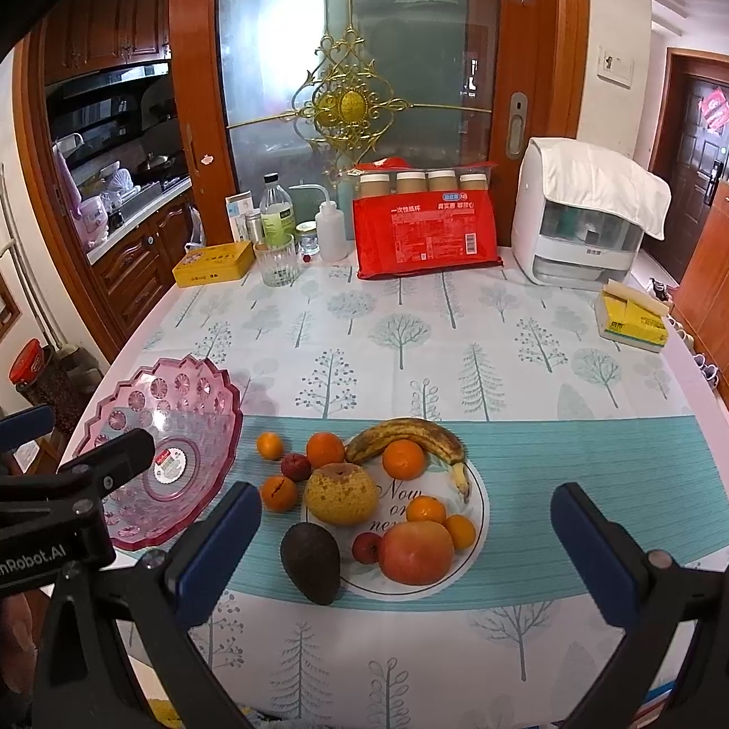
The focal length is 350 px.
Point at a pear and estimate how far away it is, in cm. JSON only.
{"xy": [341, 495], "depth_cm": 30.8}
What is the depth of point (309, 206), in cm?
71.8
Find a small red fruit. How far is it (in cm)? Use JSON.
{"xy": [367, 547], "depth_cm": 30.2}
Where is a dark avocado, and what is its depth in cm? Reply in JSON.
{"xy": [311, 563], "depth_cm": 27.2}
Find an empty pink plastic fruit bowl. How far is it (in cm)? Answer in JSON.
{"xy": [123, 402], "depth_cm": 37.9}
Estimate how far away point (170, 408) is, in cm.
41.0
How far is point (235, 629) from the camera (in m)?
0.254
